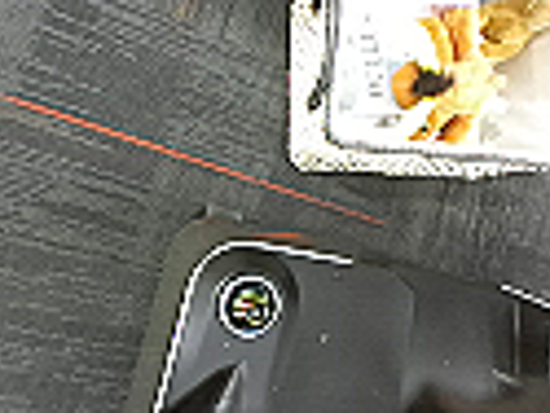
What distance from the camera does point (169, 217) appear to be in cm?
60.0

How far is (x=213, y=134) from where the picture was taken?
2.031 ft

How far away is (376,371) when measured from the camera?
1.240 feet

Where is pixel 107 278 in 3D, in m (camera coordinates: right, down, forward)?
(-0.240, 0.105, 0.576)

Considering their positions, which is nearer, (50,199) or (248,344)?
(248,344)

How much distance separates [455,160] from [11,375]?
68.2 centimetres

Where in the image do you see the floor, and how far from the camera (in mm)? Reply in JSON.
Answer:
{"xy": [94, 221], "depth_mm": 573}

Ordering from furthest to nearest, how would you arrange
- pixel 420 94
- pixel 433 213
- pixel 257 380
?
pixel 433 213 → pixel 420 94 → pixel 257 380

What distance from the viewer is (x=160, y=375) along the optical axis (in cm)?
34.3

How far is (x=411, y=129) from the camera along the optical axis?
1.707ft

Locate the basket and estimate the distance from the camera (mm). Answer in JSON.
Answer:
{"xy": [429, 90], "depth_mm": 496}

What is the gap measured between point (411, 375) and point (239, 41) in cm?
53.5

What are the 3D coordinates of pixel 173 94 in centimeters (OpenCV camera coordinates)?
(-15.1, -16.8, 60.5)

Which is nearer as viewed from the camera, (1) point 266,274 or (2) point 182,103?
(1) point 266,274

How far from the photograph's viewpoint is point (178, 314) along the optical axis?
350 mm

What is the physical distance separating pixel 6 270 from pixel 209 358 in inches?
14.63

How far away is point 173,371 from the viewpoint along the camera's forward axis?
330 mm

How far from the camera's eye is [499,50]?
603 mm

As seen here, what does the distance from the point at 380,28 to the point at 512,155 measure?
26.7cm
